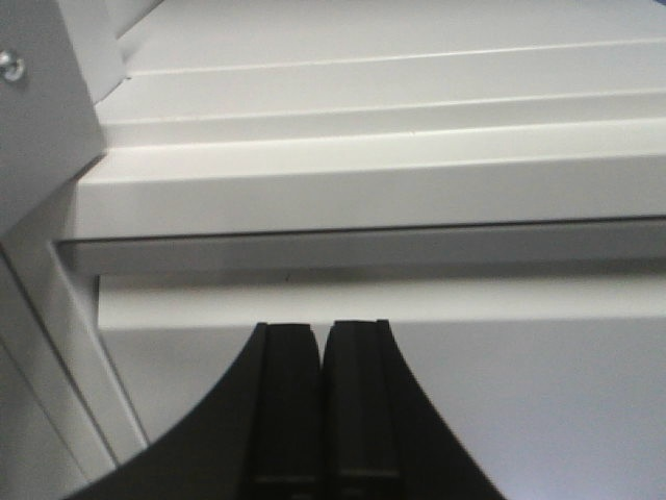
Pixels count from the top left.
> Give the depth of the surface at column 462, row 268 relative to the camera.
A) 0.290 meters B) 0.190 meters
B
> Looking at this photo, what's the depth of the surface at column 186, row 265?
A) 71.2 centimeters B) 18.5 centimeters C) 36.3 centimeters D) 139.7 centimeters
B
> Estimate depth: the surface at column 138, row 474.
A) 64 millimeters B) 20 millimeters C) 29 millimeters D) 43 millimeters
A
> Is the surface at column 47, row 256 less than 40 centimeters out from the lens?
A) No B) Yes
B
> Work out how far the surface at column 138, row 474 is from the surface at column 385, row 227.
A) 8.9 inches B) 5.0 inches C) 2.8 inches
B
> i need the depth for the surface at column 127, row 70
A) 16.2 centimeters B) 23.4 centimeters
B
